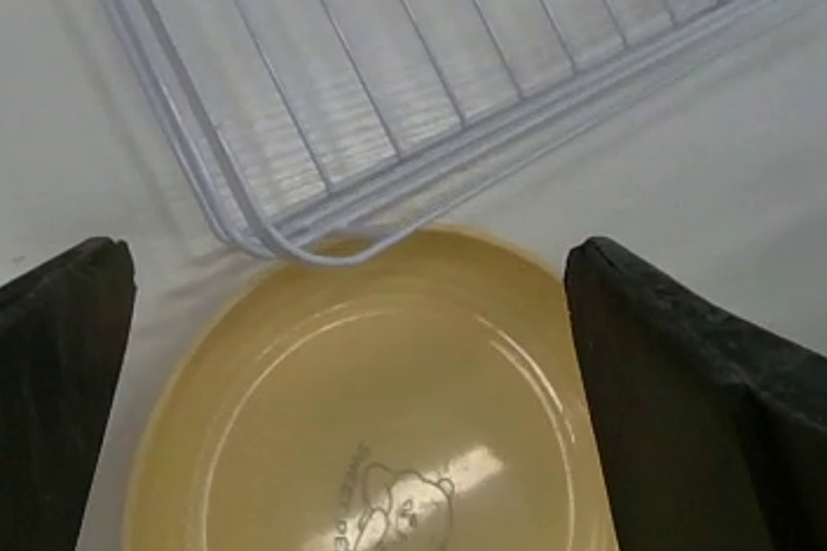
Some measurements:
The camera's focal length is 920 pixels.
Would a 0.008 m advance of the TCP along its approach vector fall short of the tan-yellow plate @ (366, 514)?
Yes.
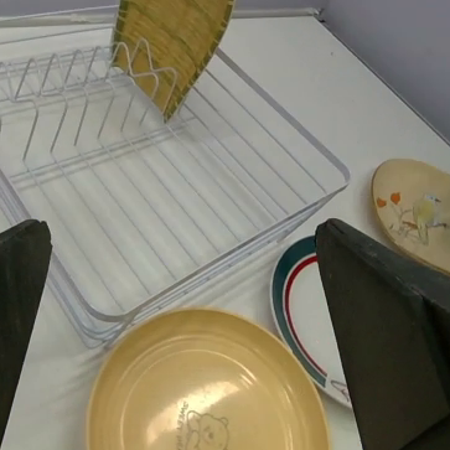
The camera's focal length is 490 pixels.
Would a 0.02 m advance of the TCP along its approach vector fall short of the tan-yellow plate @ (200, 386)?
Yes.
